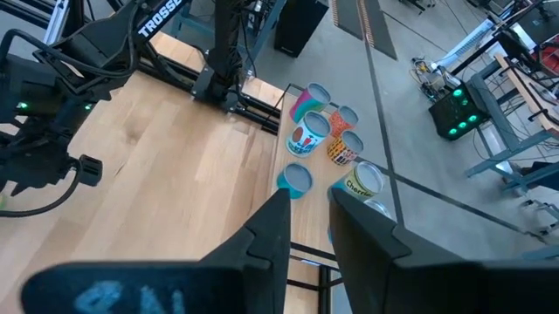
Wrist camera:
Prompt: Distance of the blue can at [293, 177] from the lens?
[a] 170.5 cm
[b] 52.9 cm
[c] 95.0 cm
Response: [b]

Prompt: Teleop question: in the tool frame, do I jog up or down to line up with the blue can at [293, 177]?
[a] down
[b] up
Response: [a]

